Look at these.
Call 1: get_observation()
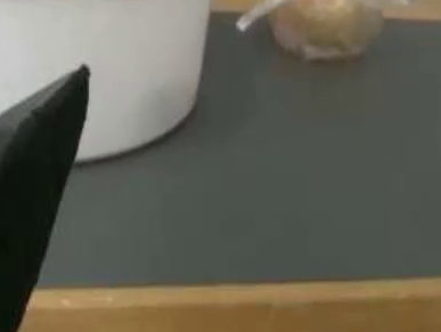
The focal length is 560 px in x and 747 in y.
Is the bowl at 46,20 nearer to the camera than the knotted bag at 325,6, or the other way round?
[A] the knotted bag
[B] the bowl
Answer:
B
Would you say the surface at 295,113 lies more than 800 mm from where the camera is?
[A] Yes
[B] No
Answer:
B
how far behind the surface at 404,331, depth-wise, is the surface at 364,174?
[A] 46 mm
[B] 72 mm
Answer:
B
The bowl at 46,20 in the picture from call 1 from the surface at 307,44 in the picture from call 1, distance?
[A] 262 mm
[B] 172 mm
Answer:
A
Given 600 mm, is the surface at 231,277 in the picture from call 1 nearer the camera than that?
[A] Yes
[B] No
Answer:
A
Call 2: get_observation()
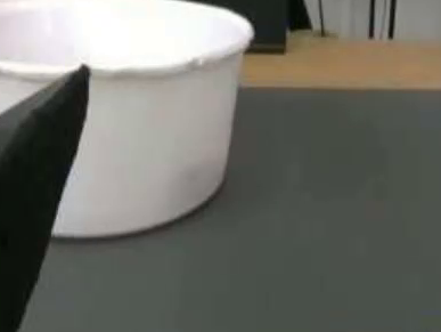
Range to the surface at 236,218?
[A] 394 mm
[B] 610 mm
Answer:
A
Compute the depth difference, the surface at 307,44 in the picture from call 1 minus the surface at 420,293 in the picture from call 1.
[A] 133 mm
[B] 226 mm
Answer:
B
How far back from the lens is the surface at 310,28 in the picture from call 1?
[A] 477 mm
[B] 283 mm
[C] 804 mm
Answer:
A
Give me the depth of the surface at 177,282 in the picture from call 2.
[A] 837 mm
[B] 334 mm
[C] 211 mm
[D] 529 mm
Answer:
B
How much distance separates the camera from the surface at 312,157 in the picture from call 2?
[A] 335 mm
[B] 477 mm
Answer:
B
